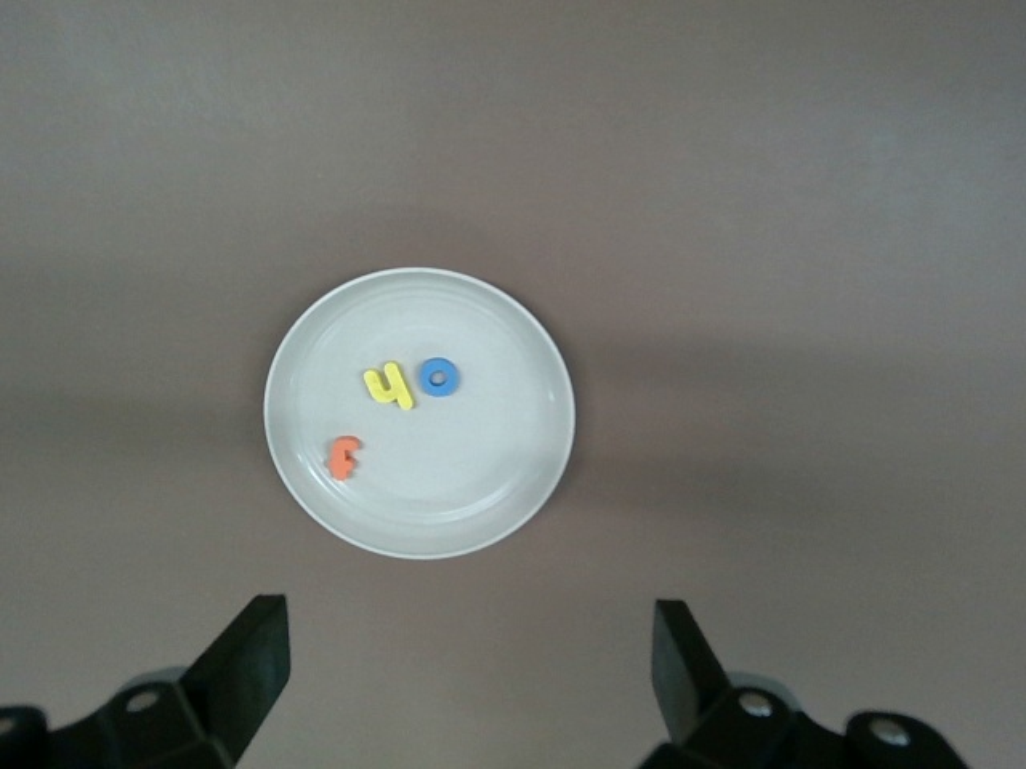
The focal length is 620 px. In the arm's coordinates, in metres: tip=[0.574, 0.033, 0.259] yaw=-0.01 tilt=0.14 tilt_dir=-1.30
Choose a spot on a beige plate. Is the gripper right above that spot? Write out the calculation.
Beige plate: at (483, 471)
Going straight down, the gripper lands at: (480, 379)
Error right in the picture ≈ 0.000 m
Error up in the picture ≈ -0.066 m
Picture right, in the arm's axes = (cos(yaw), sin(yaw)) = (cos(-0.01), sin(-0.01)) = (1.000, -0.010)
Picture up, in the arm's axes = (-sin(yaw), cos(yaw)) = (0.010, 1.000)
Move = error right × picture right + error up × picture up = 0.000 × (1.000, -0.010) + (-0.066) × (0.010, 1.000) = (-0.001, -0.066) m
Goal = tip + move = (0.574, 0.033) + (-0.001, -0.066) = (0.573, -0.033) m
Distance to move = √((-0.001)² + (-0.066)²) = 0.066 m
Lined up (within 0.02 m)? 0.066 ≥ 0.02, so no
